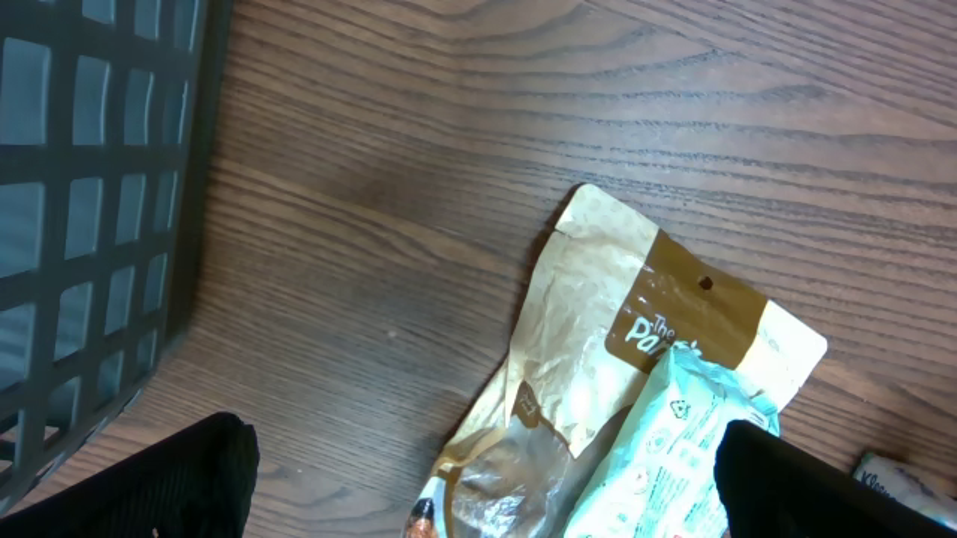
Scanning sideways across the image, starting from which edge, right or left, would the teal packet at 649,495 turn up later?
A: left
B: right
A
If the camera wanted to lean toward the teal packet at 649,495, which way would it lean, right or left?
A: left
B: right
B
